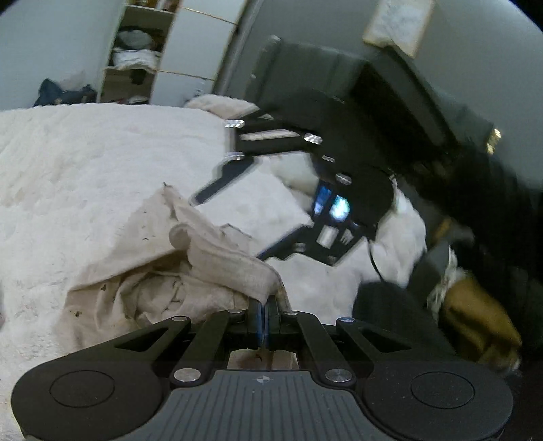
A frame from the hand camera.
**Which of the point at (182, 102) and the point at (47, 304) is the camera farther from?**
point at (182, 102)

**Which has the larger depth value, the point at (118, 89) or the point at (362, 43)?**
point at (118, 89)

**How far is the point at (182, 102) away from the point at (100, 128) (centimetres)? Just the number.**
146.0

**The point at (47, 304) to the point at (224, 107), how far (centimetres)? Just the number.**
142.4

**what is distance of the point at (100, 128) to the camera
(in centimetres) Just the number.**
75.7

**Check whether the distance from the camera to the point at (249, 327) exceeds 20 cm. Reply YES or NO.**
NO

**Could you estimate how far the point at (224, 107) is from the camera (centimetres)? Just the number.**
136.3

